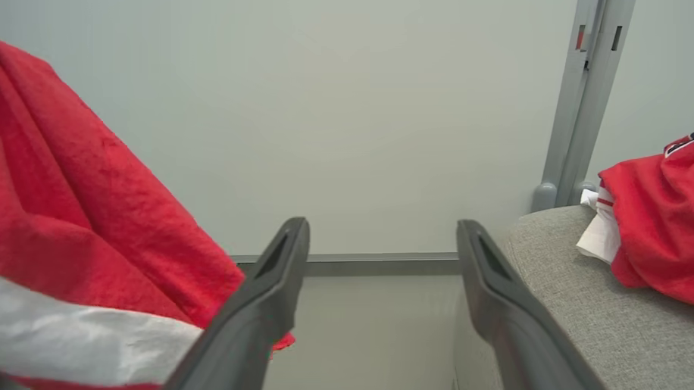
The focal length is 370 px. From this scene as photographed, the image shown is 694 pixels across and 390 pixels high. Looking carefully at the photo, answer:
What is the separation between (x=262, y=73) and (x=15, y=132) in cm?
46.6

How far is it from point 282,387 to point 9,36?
728mm

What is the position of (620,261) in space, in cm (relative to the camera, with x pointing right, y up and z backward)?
(21.3, -5.2, -27.1)

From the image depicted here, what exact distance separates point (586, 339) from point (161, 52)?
26.56 inches

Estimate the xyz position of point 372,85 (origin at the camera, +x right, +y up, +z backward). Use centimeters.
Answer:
(4.2, 17.8, -60.5)

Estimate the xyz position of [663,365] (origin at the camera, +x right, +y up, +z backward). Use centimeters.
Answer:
(20.5, -11.1, -22.1)

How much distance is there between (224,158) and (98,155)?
509 mm

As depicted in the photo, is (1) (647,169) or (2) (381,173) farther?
(2) (381,173)

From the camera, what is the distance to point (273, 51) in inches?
23.30

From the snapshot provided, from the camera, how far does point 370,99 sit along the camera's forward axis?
0.61 metres

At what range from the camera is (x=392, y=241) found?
75.1cm

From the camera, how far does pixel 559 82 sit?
1.885ft

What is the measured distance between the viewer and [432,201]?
698 millimetres

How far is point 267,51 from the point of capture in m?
0.59

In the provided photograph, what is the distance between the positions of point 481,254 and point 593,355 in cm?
23.0

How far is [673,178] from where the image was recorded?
246 mm

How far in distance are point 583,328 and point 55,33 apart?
2.661 feet

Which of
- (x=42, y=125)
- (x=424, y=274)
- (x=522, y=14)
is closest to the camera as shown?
(x=42, y=125)

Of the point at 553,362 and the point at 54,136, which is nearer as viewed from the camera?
the point at 553,362

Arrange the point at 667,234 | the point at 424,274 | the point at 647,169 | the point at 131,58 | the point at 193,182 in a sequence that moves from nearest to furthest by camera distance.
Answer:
the point at 667,234 < the point at 647,169 < the point at 131,58 < the point at 193,182 < the point at 424,274

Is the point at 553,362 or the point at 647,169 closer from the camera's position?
the point at 553,362

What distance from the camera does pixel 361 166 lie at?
0.68 meters

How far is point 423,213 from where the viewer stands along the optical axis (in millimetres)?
714
